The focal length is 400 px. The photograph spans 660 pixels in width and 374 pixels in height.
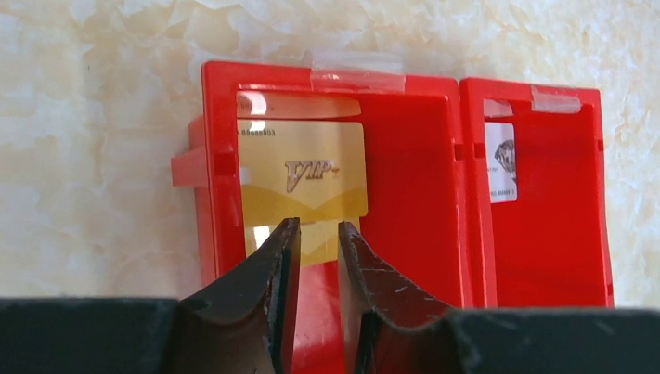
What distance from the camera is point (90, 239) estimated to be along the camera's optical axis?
0.591 ft

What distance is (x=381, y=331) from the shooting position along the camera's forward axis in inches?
2.57

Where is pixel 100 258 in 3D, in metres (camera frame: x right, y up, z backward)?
(-0.107, -0.033, -0.182)

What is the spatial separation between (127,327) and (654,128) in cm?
56.7

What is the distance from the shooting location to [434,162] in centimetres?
19.6

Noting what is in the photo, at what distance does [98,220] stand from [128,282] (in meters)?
0.03

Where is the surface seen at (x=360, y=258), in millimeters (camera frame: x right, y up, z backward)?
(8, -18, -105)

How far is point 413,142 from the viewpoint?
0.21 metres

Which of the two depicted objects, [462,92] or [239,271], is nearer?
[239,271]

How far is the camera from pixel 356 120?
0.756 feet

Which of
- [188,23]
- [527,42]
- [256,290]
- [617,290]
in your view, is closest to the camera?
[256,290]

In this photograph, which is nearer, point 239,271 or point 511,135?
point 239,271

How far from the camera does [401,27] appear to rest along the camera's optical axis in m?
0.27

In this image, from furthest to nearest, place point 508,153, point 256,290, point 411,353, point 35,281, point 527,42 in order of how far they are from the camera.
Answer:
1. point 527,42
2. point 508,153
3. point 35,281
4. point 256,290
5. point 411,353

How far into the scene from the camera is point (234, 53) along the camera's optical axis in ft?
0.70

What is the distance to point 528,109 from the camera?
273mm

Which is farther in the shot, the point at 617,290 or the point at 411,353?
the point at 617,290

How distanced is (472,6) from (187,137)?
0.24m

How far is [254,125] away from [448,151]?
3.73 inches

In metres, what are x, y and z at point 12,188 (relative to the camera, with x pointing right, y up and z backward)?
(-0.136, -0.001, -0.165)

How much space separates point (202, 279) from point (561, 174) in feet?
0.76

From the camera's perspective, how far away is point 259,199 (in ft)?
0.67

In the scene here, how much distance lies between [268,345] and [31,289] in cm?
14.1
